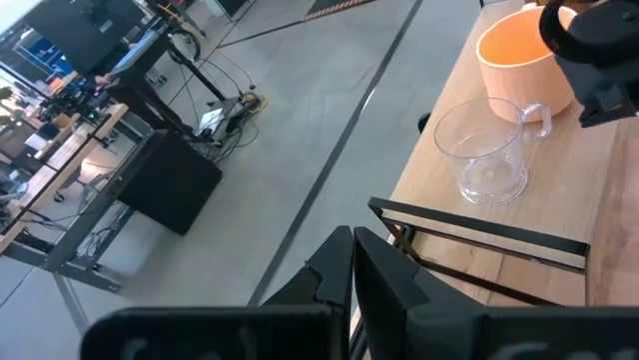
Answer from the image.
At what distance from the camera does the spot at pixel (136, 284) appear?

Around 248.6 cm.

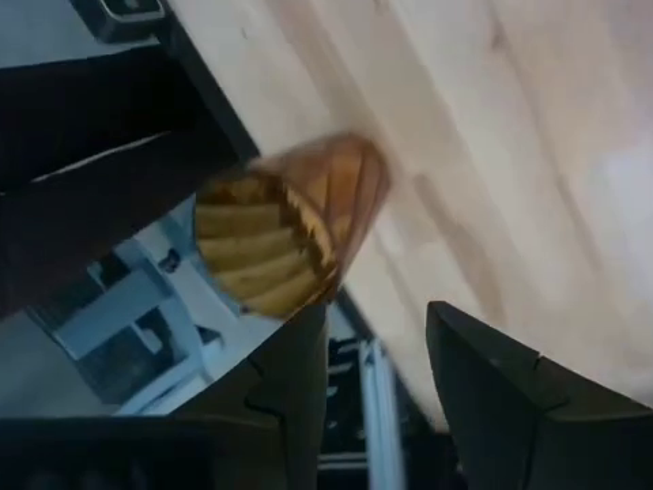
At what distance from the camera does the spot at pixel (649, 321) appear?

Around 26.6 cm.

